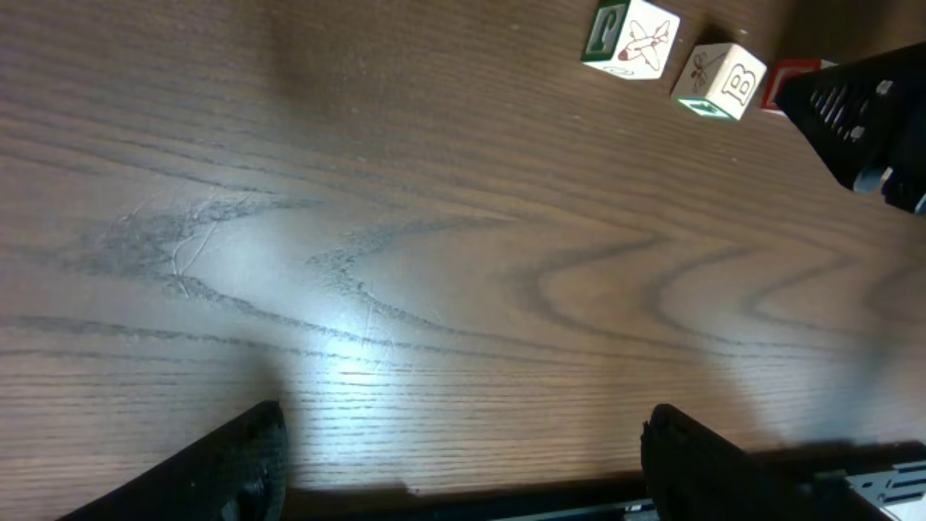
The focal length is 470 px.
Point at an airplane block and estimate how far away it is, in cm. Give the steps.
Position in the image: (634, 28)
Opposite edges: (592, 25), (669, 51)
Size in the image = √((669 - 592)² + (51 - 25)²) = 81 px
True size ≈ 4.0 cm
Distance from the camera = focal length · true size / size in the image = 470 · 4.0 / 81 = 23.2 cm
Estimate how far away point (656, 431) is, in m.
0.091
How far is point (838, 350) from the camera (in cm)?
41.5
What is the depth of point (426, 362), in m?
0.284
